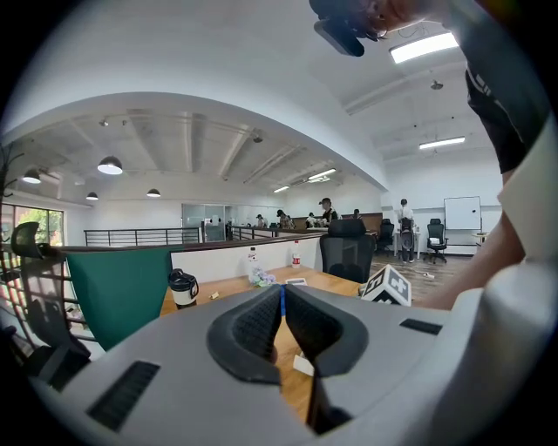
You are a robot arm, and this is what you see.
estimated depth of the surface at [300, 121]: 1.3 m
estimated depth of the surface at [262, 160]: 4.3 m
estimated depth of the surface at [332, 105]: 1.7 m
estimated depth of the surface at [378, 162]: 2.9 m
estimated depth of the surface at [381, 220]: 3.7 m
estimated depth of the surface at [187, 226]: 4.6 m
spatial distance the surface at [187, 226] to the surface at [332, 105]: 5.8 m
